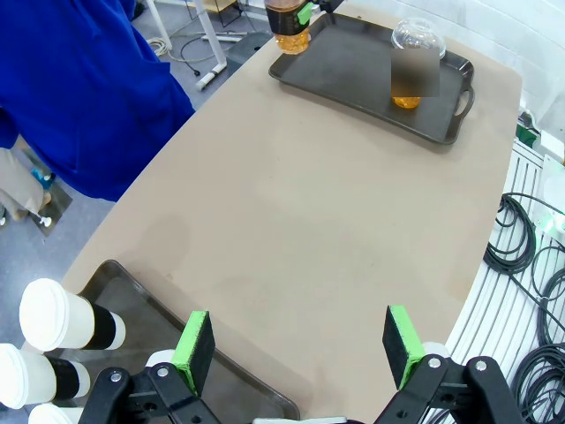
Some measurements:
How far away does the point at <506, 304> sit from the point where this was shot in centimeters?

52.7 cm

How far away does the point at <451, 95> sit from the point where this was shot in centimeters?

56.6 cm

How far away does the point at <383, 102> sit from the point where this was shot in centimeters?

57.3 cm

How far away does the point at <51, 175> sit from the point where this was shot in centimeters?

170.2 cm

